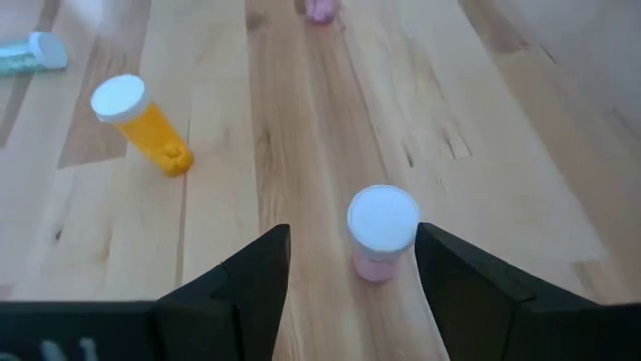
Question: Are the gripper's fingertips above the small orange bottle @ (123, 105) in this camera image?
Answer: No.

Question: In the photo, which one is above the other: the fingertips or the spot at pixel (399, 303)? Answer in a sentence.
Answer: In the photo, the fingertips are above the spot at pixel (399, 303).

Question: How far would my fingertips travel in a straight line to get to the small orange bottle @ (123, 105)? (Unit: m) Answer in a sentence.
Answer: The separation between the fingertips and the small orange bottle @ (123, 105) measures 0.126 metres.

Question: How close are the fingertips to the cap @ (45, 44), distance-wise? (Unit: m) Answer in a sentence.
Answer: From the end effector fingertips to the cap @ (45, 44) it is 0.294 metres.

